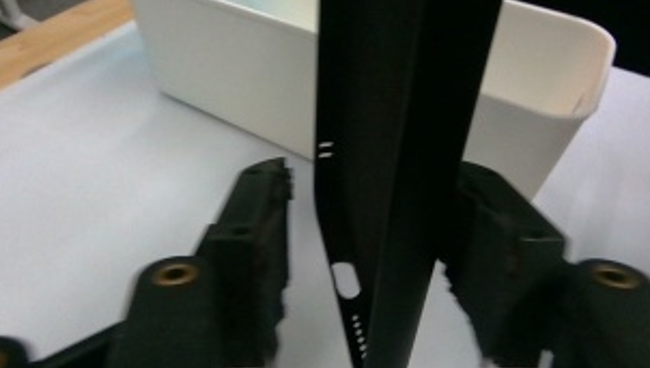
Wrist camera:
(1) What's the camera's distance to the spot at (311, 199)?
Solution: approx. 27.9 cm
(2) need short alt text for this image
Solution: Black object between robot gripper fingers
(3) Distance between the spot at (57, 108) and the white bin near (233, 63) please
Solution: approx. 14.6 cm
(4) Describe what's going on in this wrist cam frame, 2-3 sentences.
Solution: Two black gripper fingers are positioned on either side of a tall black object with a slot and a row of small holes or marks near its lower end. Behind it, a white open-topped container sits on a pale work surface. A strip of wood-coloured surface shows at the top left.
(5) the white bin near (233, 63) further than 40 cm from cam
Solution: no
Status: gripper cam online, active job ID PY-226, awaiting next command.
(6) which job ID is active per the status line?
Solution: PY-226
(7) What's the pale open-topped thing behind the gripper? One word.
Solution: Bin
